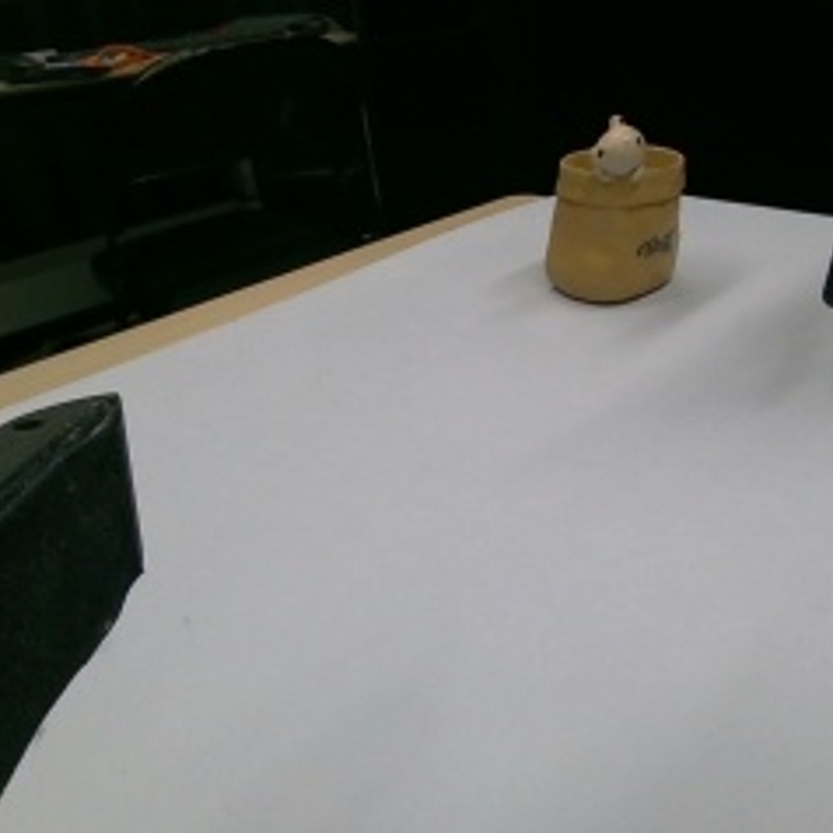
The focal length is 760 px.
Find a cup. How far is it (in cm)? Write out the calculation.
Location: (614, 225)
Edges: (606, 304), (619, 178)
Size in the image = √((619 - 606)² + (304 - 178)²) = 127 px
True size ≈ 7.3 cm
Distance from the camera = focal length · true size / size in the image = 760 · 7.3 / 127 = 43.7 cm
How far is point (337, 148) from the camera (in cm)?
158.4
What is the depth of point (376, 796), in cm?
20.0
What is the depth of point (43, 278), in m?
1.548
